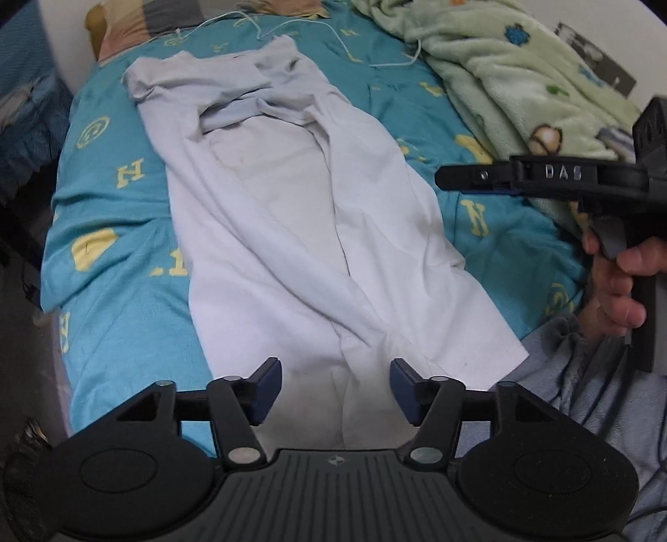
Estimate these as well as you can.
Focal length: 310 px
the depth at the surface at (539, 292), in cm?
~29.2 centimetres
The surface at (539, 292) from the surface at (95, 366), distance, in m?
~0.454 metres
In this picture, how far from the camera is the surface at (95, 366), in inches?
~8.4 inches
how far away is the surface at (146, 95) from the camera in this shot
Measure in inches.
~13.8 inches
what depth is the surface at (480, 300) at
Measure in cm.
~25.8 centimetres
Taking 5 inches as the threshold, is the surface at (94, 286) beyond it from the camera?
yes
